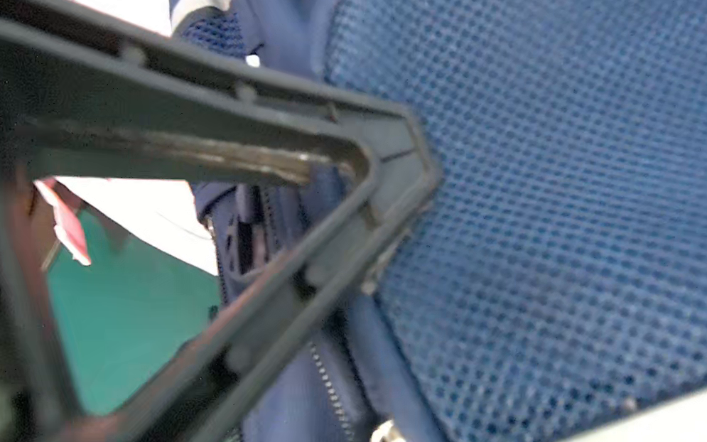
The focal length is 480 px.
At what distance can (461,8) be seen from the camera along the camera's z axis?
0.304 feet

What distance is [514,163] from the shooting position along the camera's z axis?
0.09 metres

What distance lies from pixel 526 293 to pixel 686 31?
0.164ft

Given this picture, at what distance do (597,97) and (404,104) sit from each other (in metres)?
0.03

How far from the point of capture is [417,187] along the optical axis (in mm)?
83

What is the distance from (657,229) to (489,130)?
31 mm

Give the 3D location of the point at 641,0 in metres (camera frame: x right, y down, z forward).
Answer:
(0.051, -0.036, 0.085)

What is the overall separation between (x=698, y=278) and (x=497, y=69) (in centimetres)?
4.6

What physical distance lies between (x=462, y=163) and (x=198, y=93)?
47 mm

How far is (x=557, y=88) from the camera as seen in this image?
85 mm

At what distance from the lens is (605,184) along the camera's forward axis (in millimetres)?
77

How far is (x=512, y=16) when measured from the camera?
3.54 inches

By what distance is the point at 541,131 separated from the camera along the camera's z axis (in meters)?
0.08

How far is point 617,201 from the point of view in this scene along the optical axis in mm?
76

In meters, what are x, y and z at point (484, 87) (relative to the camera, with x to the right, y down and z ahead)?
(0.024, -0.023, 0.090)

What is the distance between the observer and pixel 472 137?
88mm

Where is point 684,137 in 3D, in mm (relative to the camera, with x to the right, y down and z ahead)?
(52, -12, 76)
